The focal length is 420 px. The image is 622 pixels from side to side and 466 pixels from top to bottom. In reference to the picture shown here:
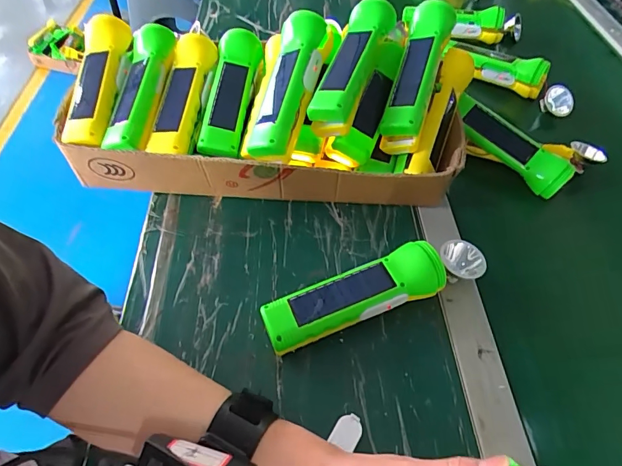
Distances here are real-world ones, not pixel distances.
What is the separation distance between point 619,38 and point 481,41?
0.922 feet

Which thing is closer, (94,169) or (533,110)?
(94,169)

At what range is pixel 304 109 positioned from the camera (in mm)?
414

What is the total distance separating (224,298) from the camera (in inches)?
15.50

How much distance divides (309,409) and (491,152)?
0.378 meters

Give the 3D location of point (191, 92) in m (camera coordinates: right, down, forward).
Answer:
(-0.126, -0.148, 0.436)

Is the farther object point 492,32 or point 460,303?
point 492,32

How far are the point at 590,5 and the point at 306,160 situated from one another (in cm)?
84.3

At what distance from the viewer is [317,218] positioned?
45.0cm

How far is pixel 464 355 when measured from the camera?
14.49 inches

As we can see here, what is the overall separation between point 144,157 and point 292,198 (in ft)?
0.514

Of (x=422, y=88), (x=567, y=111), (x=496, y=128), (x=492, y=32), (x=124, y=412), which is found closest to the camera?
(x=124, y=412)

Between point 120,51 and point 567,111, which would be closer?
point 120,51

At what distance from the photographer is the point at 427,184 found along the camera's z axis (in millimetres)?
429

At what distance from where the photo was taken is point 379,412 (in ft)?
1.093

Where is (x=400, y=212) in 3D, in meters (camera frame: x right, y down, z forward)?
(0.100, -0.023, 0.464)

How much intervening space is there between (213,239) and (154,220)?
6.9 cm

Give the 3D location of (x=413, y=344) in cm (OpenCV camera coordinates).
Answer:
(9.2, 10.0, 37.3)

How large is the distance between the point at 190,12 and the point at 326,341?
3.655ft

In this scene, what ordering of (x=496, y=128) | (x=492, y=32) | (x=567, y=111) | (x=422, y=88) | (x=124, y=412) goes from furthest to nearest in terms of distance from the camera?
(x=492, y=32), (x=567, y=111), (x=496, y=128), (x=422, y=88), (x=124, y=412)

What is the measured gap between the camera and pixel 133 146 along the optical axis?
40.2 cm

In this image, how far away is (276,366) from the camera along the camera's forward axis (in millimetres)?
354

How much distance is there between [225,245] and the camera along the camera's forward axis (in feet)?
1.406
